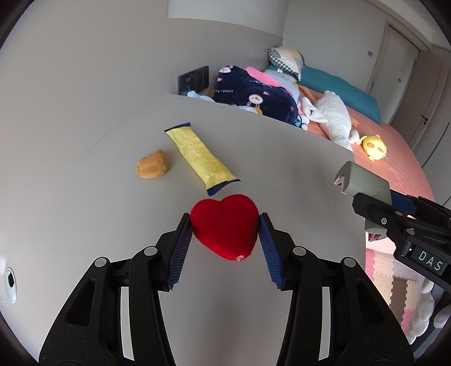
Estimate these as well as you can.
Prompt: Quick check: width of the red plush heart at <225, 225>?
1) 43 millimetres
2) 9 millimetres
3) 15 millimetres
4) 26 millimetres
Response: 1) 43 millimetres

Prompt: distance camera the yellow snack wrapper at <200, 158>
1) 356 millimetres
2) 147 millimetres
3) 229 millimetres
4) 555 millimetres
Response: 3) 229 millimetres

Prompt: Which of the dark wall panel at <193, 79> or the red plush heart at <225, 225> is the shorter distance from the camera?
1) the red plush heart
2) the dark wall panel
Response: 1) the red plush heart

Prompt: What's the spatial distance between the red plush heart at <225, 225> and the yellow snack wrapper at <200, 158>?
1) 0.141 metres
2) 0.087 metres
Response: 1) 0.141 metres

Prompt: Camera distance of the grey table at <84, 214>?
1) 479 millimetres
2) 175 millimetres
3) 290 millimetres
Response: 2) 175 millimetres

